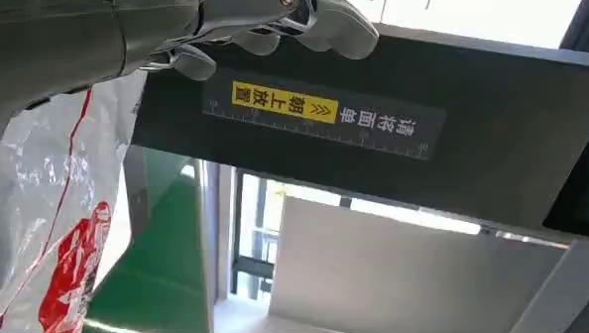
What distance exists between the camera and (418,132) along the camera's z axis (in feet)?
1.073

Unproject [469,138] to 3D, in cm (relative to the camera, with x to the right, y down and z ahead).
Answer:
(12.9, -2.1, 32.1)

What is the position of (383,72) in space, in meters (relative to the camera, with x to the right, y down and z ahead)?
(0.064, -0.068, 0.312)

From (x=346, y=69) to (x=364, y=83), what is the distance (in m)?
0.017

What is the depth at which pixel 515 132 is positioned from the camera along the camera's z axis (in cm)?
31.2

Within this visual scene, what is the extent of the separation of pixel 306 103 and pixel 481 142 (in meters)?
0.133

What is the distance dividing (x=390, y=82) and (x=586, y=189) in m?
0.164

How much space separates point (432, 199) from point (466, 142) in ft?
0.180

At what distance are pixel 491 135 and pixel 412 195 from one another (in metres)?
0.076

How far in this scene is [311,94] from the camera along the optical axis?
1.084ft

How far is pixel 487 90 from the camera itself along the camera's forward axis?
0.303 metres

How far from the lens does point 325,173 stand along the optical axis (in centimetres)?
36.0

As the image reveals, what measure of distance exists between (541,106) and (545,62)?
0.100 feet

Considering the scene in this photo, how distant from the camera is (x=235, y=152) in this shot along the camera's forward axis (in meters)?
0.370

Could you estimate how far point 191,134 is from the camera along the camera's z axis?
0.371 metres

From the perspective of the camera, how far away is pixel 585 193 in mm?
324

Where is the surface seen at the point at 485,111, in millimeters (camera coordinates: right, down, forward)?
(136, -39, 310)

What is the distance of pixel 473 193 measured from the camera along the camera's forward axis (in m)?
0.341
